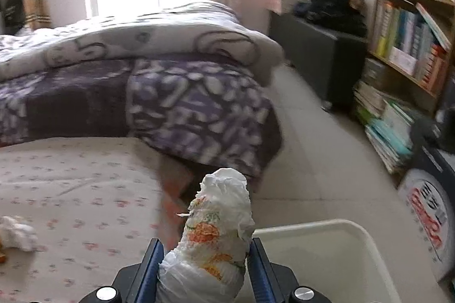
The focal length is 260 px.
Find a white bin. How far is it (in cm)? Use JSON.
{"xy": [333, 257], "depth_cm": 34.0}
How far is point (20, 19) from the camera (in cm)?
149.1
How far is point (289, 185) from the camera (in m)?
0.750
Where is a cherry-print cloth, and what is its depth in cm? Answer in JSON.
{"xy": [95, 198], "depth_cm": 33.9}
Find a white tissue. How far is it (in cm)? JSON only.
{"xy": [201, 275], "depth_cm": 10.0}
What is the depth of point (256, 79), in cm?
57.9
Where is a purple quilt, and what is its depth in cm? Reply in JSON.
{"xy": [201, 108], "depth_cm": 45.8}
